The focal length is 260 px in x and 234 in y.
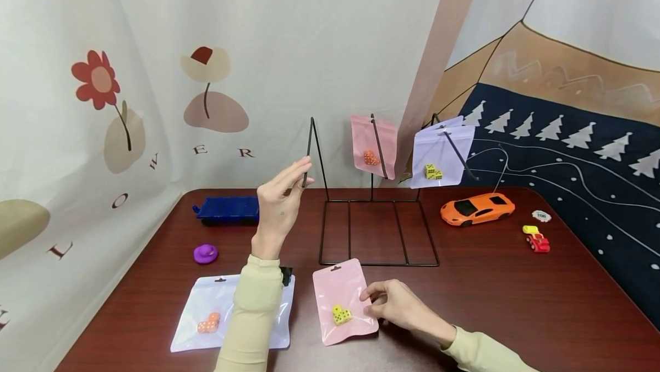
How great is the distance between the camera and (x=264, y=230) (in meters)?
0.387

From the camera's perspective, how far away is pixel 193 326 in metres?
0.463

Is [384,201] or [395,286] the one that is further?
[384,201]

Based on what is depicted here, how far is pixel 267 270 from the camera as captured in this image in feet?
1.232

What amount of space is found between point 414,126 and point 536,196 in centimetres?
40.6

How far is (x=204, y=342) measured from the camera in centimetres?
44.6

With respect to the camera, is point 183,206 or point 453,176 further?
point 183,206

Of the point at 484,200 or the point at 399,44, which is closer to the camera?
the point at 399,44

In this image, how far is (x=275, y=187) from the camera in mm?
366

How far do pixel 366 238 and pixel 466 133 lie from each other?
12.93 inches

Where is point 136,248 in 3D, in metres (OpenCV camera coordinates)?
(-0.434, 0.154, 0.590)

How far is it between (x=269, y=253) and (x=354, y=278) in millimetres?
202

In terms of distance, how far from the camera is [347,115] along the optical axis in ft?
1.856

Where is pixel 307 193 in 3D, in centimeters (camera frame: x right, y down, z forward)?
(-6.4, 2.3, 73.9)

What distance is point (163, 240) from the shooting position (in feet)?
2.044

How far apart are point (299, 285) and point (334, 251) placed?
0.368 feet

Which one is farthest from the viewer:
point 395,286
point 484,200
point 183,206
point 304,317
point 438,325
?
point 183,206

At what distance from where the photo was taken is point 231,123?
59.7 centimetres

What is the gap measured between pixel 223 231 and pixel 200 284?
151mm

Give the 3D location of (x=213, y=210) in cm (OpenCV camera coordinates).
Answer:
(-28.9, 6.7, 64.9)

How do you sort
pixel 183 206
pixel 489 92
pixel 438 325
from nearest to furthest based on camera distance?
pixel 438 325
pixel 489 92
pixel 183 206

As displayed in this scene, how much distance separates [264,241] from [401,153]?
425 mm

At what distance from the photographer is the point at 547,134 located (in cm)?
58.9
